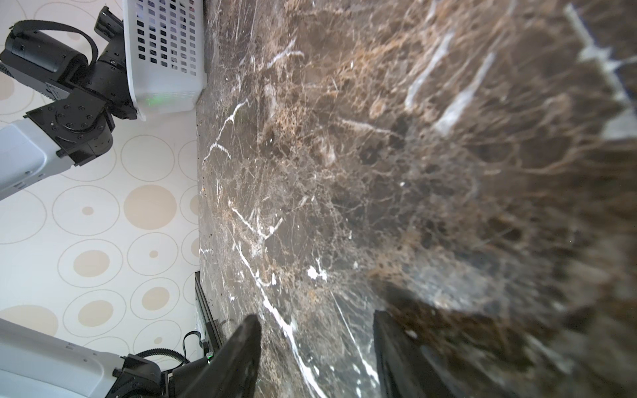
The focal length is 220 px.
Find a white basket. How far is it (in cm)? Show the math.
Location: (162, 24)
Opposite edges: (126, 60), (203, 57)
Size in the image = sqrt((203 - 126)**2 + (60 - 57)**2) = 77 px
Real size ~ 11.3 cm
Depth = focal length * real size / size in the image = 220 * 11.3 / 77 = 32.3 cm
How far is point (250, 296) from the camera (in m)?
0.243
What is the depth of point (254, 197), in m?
0.223
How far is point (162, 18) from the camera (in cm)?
33.7
